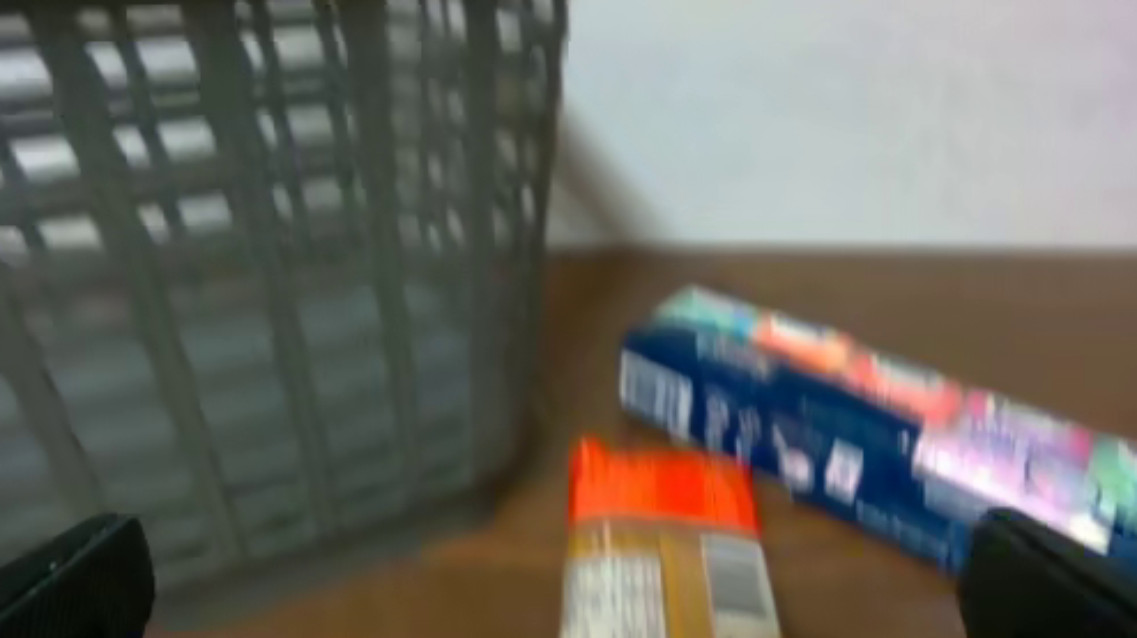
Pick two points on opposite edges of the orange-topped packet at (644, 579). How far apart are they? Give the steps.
Real size ≈ 8.2 cm
Edge pixels: (565, 579), (769, 579)
Size in the image = 769 - 565 = 204 px
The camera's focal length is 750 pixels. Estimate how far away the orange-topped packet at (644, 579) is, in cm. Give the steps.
Depth = focal length * real size / size in the image = 750 * 8.2 / 204 = 30.1 cm
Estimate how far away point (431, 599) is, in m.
0.319
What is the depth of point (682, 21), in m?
0.555
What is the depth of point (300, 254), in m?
0.231
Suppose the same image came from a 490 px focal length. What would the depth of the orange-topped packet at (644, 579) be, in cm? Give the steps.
Depth = focal length * real size / size in the image = 490 * 8.2 / 204 = 19.7 cm
